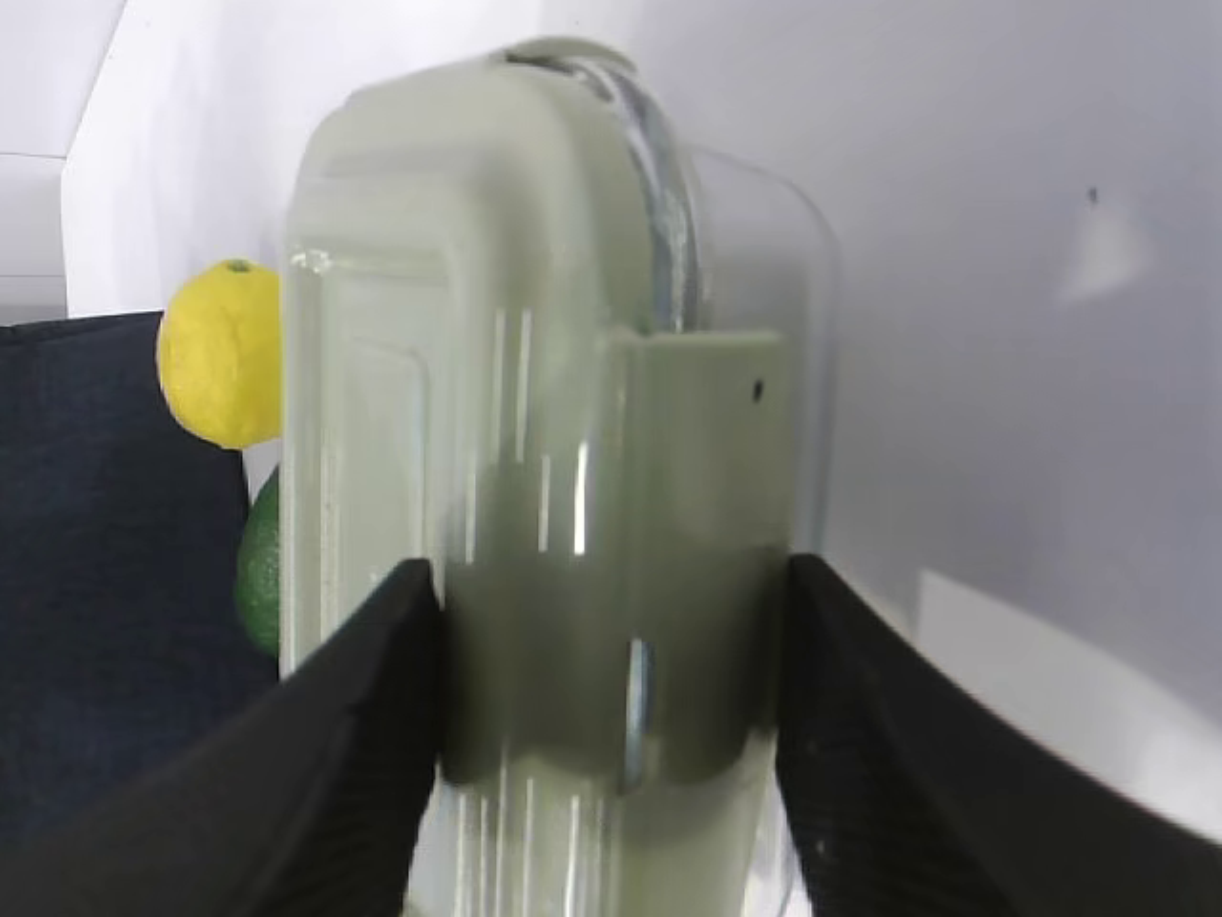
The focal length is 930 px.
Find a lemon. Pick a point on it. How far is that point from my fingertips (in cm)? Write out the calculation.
Where the fingertips would meet: at (606, 620), depth: about 12.1 cm
Lemon: at (218, 339), depth: about 30.7 cm
Forward = object depth - fingertip depth = 30.7 - 12.1 = 18.6 cm
Right of the fingertips: about -12.8 cm
Down from the fingertips: about -5.3 cm
Total distance = sqrt(forward^2 + right^2 + down^2) = sqrt(18.6^2 + (-12.8)^2 + (-5.3)^2) = 23.2 cm
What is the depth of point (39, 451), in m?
0.38
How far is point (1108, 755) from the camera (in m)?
0.12
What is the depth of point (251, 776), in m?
0.07
